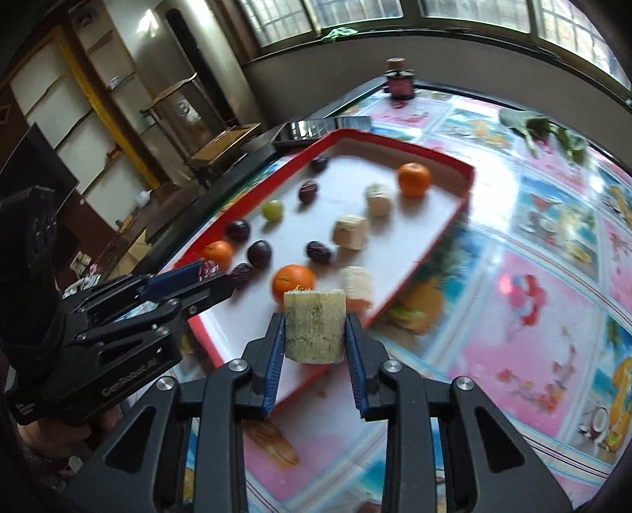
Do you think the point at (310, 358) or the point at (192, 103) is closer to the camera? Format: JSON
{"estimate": "point at (310, 358)"}
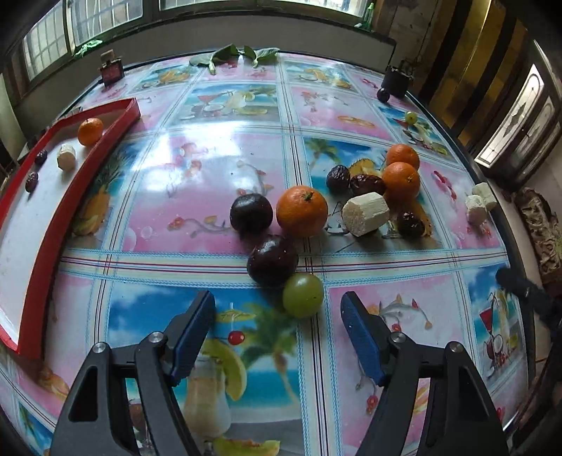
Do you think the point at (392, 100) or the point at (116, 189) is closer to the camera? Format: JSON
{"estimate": "point at (116, 189)"}
